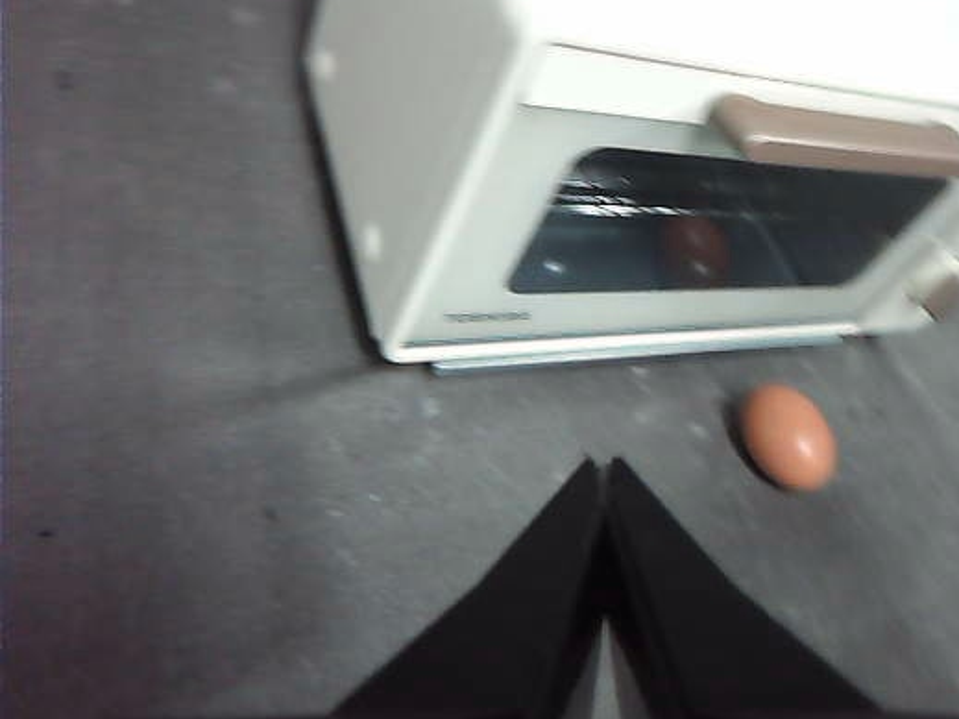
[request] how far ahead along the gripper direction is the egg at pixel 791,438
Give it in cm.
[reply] 28.2cm
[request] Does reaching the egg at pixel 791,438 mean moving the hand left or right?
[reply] right
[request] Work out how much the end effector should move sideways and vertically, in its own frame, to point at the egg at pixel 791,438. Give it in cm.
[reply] right: 9.8cm / down: 16.4cm
